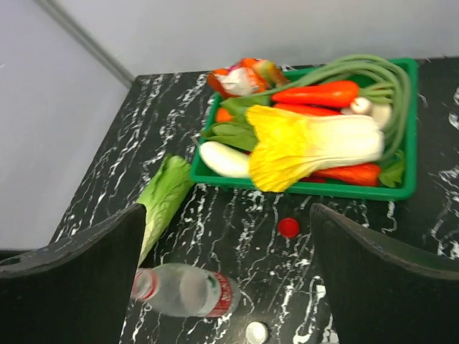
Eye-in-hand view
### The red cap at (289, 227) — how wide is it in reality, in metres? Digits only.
0.034

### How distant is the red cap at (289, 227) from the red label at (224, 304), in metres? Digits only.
0.163

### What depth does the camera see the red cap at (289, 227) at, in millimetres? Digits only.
477

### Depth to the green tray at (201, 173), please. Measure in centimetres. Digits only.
55.2

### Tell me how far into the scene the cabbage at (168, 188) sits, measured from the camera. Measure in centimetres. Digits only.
54.9

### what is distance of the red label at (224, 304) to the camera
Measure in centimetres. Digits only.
40.6

